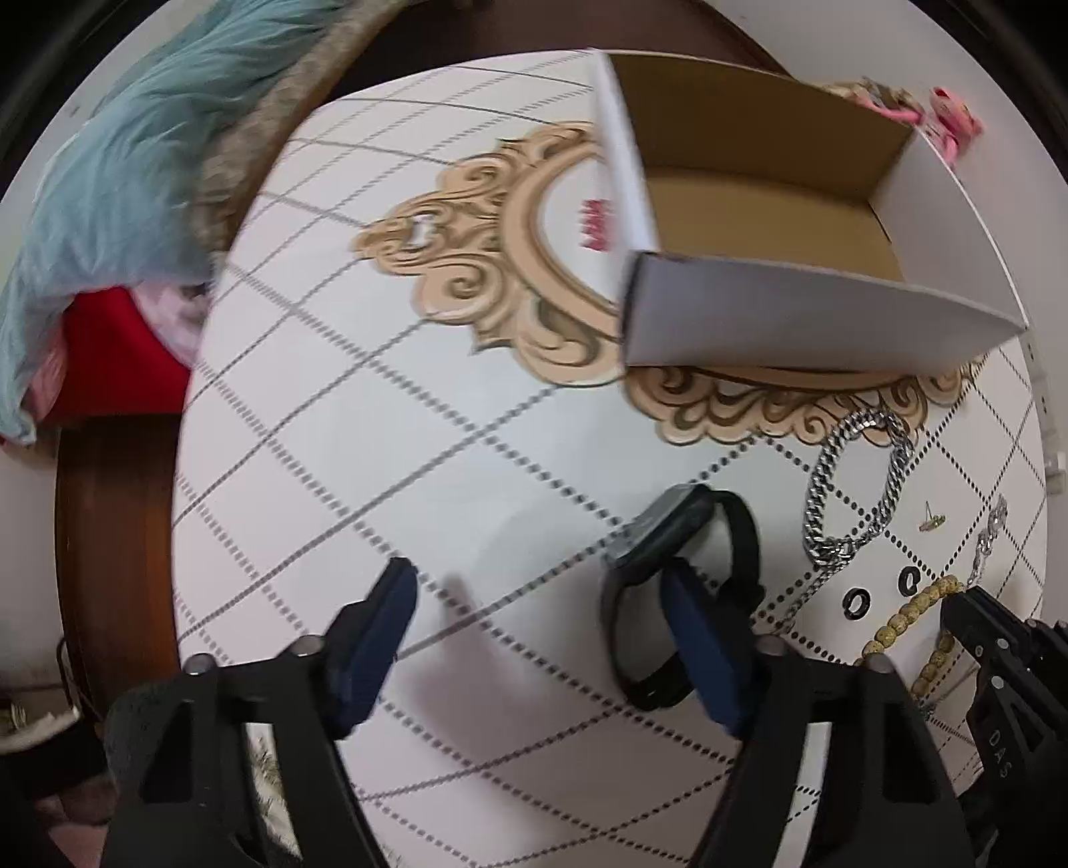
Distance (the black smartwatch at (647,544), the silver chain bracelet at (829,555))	86 mm
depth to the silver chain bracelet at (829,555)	125 mm
